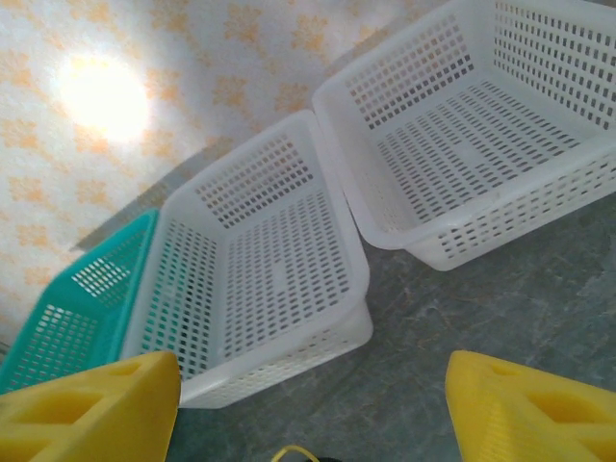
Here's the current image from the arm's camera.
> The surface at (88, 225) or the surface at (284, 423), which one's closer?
The surface at (284, 423).
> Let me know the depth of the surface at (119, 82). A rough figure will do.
53 cm.
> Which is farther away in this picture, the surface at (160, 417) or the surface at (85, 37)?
The surface at (85, 37).
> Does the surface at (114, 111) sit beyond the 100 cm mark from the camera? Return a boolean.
False
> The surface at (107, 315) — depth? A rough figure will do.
64 cm.
